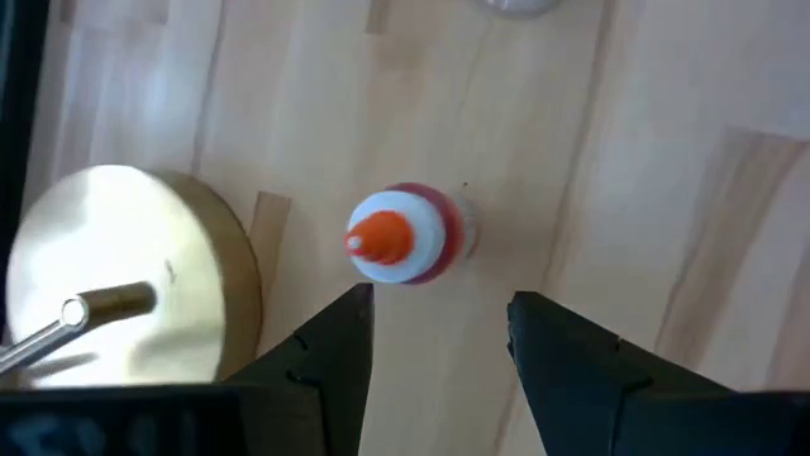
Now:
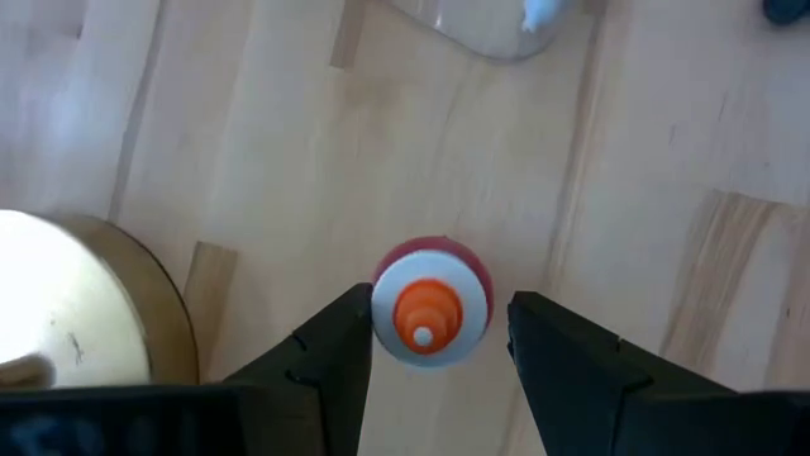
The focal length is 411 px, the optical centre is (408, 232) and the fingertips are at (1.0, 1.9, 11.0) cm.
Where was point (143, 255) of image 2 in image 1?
[218, 203]
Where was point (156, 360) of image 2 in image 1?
[228, 294]
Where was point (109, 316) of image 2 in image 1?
[194, 249]
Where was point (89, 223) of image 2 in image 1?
[177, 177]
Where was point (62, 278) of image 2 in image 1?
[159, 219]
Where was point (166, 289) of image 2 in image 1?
[236, 233]
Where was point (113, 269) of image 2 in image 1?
[196, 213]
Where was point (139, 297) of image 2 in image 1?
[216, 237]
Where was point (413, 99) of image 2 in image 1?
[437, 58]
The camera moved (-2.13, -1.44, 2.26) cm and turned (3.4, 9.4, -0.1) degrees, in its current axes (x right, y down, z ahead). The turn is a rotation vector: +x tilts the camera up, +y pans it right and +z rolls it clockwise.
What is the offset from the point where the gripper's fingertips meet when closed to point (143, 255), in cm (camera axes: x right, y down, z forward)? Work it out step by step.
Match in image 1: (218, 203)
Lens distortion: small
Corrected for the turn = (218, 203) rotated by (-3.4, -9.4, 0.1) degrees = (129, 225)
Parallax in y = 225 - 255 = -30 px
Pixels from centre = 225 - 232 = -7 px
Depth = (focal length * move down - pixels from centre * move ahead) / parallax = (411 * (-1.44) - (-7) * 2.26) / (-30) = (-591.84 - (-15.82)) / (-30) = -576.02 / (-30) = 19.2 cm
Right of the camera = (x - centre x) * depth / focal length = (143 - 408) * 19.2 / 411 = -12.4 cm
Down from the camera = (y - centre y) * depth / focal length = (255 - 232) * 19.2 / 411 = 1.1 cm
Offset = (right, down, depth) - fingertips = (-12.4, 1.1, 19.2) - (1.0, 1.9, 11.0) = (-13.4, -0.8, 8.2) cm
Would closing now pinch that exact spot? no
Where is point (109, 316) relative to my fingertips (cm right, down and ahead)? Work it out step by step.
Match in image 1: (194, 249)
Lens distortion: small
Corrected for the turn = (194, 249) rotated by (-3.4, -9.4, 0.1) degrees = (98, 276)
Parallax in y = 276 - 316 = -40 px
Pixels from centre = 276 - 232 = 44 px
Depth = (focal length * move down - pixels from centre * move ahead) / parallax = (411 * (-1.44) - 44 * 2.26) / (-40) = (-591.84 - 99.44) / (-40) = -691.28 / (-40) = 17.3 cm
Right of the camera: about -12.8 cm
Down from the camera: about 3.6 cm
Offset = (right, down, depth) - fingertips = (-12.8, 3.6, 17.3) - (1.0, 1.9, 11.0) = (-13.8, 1.7, 6.3) cm
Would closing now pinch that exact spot? no
